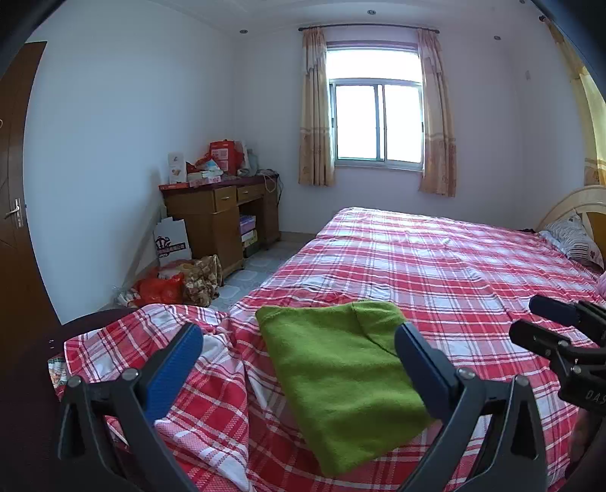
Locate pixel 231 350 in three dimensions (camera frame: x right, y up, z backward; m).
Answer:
(-0.109, -0.158, -0.362)

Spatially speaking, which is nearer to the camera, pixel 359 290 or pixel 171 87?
pixel 359 290

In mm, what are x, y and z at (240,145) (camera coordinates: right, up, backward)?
(-584, 1194, -2200)

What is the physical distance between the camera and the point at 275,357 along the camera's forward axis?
0.309 metres

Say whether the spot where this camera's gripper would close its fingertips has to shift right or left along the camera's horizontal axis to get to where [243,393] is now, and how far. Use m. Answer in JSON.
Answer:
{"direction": "left", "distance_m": 0.070}

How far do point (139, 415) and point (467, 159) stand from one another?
2.652 metres

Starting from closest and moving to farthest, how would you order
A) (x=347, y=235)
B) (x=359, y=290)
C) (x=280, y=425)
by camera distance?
(x=280, y=425) < (x=359, y=290) < (x=347, y=235)

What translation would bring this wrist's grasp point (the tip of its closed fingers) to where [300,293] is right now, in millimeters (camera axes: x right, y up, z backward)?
(10, -45, -381)

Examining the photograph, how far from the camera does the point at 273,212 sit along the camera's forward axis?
2504 millimetres

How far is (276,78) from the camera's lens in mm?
2085

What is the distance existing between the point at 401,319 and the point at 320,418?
210 mm

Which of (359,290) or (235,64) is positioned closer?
(359,290)

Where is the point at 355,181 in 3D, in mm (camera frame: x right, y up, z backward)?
(615, 794, -2263)

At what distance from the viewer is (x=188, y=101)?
5.486 feet

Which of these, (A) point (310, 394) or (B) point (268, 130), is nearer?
(A) point (310, 394)

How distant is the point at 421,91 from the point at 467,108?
0.528m

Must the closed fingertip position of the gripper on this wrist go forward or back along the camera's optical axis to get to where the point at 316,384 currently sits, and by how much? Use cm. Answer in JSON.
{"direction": "forward", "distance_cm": 12.7}

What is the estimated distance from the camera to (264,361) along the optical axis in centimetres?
33.7

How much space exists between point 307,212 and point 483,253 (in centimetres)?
198.0

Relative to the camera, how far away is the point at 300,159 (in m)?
2.248

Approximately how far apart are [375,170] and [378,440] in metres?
2.359

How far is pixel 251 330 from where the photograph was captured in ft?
1.322

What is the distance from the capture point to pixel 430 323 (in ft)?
1.334

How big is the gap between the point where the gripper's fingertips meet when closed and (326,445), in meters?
0.173

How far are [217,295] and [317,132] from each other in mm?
1801

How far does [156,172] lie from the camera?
157.4cm

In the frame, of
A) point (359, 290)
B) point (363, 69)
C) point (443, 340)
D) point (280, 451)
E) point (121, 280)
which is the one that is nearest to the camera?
point (280, 451)
